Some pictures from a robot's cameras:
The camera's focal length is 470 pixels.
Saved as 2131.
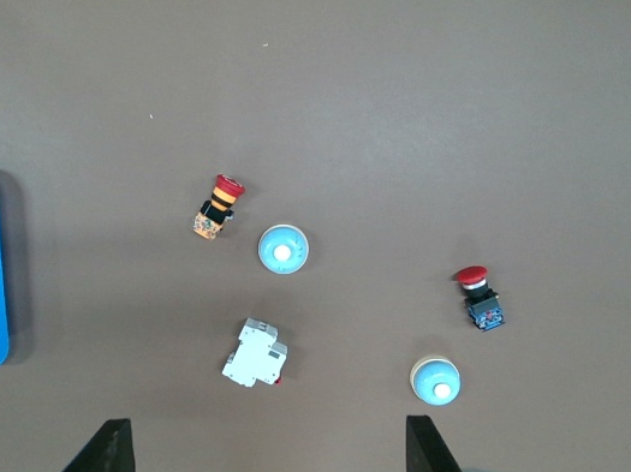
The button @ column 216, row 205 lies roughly 43.6 centimetres from the fingertips.
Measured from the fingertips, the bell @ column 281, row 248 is 40.8 centimetres away.
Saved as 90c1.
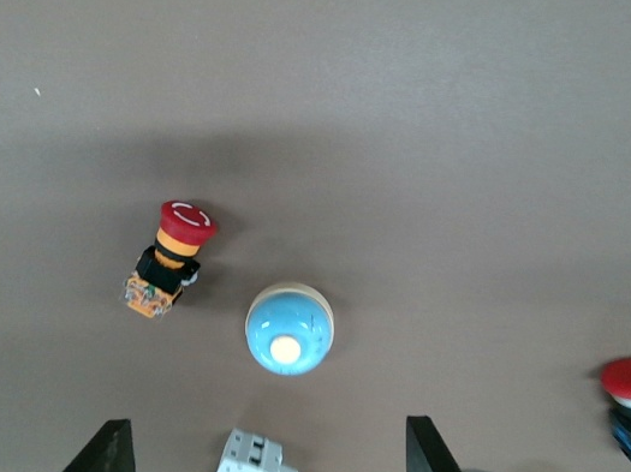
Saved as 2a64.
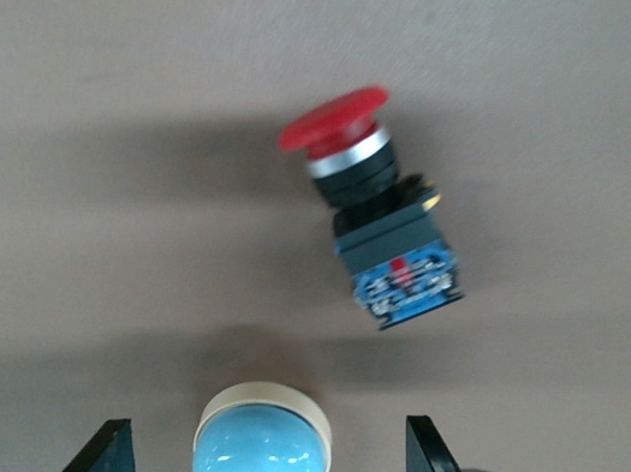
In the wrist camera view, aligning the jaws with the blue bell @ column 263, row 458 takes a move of 0.3 centimetres left and 2.4 centimetres down.
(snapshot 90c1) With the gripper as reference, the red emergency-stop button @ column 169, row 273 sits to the left.
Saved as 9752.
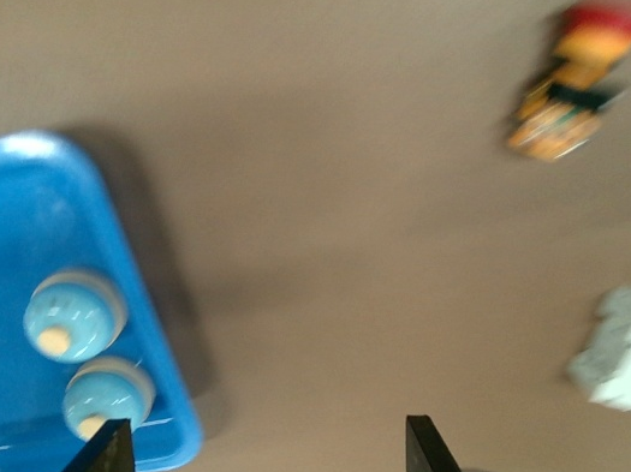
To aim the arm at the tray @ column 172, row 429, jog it 8.7 centimetres left and 9.8 centimetres down.
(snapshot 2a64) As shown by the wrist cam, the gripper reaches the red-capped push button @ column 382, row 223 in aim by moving up.
